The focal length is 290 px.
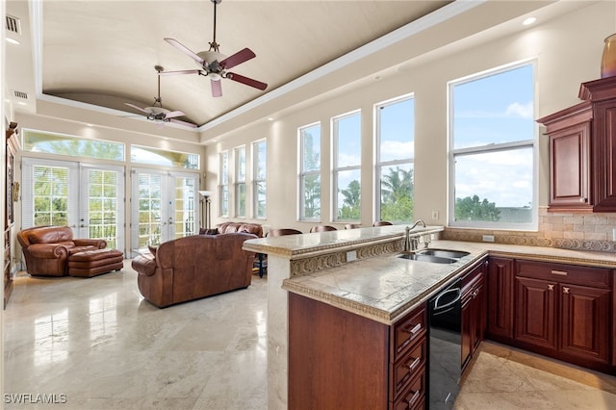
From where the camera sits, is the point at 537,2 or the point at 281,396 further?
the point at 537,2

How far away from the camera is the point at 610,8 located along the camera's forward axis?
2791mm

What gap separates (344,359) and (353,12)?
13.9 ft

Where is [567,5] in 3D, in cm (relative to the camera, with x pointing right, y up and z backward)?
(262, 202, -289)

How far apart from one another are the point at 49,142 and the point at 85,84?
1.54 metres

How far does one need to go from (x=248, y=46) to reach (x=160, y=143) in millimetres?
4652

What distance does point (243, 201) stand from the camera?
7.88 meters

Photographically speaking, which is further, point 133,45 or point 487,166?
point 133,45

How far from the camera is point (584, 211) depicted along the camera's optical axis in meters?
2.64

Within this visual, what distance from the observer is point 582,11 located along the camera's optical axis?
115 inches

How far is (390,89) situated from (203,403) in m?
4.55

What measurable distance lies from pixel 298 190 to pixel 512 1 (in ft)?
14.2

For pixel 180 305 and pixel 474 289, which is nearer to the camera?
pixel 474 289

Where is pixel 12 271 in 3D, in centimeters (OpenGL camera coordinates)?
(-539, -122, -523)

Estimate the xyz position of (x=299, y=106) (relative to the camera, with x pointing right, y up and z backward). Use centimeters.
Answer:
(-16, 199, -576)

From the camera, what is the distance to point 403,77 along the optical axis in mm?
4301

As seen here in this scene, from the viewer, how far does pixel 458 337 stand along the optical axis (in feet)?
6.45

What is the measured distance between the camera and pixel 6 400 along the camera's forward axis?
2.03 meters

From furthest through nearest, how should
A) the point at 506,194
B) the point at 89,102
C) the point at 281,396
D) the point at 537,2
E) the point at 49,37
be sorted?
the point at 89,102, the point at 49,37, the point at 506,194, the point at 537,2, the point at 281,396

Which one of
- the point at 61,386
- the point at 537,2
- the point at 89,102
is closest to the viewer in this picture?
the point at 61,386

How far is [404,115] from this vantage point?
4469 millimetres

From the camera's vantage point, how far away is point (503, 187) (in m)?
3.55

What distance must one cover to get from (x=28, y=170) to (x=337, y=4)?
7.00 metres
